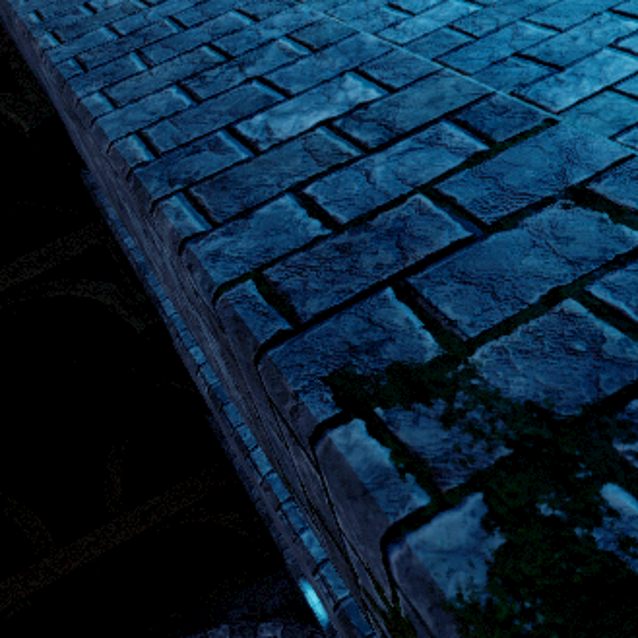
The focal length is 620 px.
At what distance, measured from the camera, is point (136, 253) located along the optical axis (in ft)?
15.3

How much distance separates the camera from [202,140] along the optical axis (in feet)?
5.01

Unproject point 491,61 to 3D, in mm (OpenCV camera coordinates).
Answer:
(561, -839, 2168)

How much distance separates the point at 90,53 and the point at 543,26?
1549 millimetres

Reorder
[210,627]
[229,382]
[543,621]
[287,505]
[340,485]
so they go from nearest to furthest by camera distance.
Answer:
[543,621] < [340,485] < [229,382] < [287,505] < [210,627]

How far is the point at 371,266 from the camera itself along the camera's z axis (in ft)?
3.53

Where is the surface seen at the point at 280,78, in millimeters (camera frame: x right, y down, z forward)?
(-107, -624, 1691)

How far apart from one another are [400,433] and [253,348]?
0.30m

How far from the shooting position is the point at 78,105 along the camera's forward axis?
1.87 m

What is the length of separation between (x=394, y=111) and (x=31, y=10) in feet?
6.65

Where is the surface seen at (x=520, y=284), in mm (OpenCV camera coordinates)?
(307, -50, 980)

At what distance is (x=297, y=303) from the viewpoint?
1042 mm

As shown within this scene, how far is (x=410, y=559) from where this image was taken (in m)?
0.70

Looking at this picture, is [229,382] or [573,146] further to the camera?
[229,382]

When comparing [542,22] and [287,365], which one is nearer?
[287,365]

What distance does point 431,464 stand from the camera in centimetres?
78

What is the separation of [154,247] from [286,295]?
82cm

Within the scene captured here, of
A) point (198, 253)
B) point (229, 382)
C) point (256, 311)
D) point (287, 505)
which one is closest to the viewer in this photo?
point (256, 311)

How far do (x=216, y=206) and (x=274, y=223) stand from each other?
0.16 m

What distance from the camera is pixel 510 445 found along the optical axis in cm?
78

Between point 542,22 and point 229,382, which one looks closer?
point 229,382

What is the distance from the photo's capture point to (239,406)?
1.75 meters

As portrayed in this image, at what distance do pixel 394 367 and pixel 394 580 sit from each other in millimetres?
294
